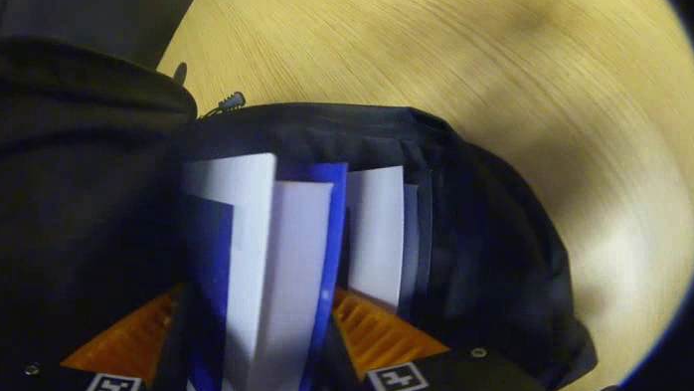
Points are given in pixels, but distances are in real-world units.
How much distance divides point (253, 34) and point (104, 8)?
0.928 ft

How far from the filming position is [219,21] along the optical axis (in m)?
0.316

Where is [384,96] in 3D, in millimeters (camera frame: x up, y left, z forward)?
(67, -26, 187)

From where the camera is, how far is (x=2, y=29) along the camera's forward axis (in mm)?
182

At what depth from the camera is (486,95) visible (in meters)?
0.149

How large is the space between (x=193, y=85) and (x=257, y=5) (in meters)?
0.152

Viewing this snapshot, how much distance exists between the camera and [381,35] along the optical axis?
18.5 cm

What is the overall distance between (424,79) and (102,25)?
479mm

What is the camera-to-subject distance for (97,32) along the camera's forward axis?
31.7 centimetres

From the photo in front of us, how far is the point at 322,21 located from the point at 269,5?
0.282 feet

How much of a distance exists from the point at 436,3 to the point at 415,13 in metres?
0.017

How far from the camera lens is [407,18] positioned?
17.2 cm

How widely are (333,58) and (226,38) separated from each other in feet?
0.587

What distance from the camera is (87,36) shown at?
0.310m

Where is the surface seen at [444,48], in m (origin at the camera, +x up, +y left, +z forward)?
(0.090, -0.063, 0.160)

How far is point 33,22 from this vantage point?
21.7cm

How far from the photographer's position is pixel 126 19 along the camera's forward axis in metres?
0.333

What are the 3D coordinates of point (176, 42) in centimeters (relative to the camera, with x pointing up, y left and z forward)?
(28.3, 25.6, 40.3)

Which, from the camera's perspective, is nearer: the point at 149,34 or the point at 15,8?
the point at 15,8
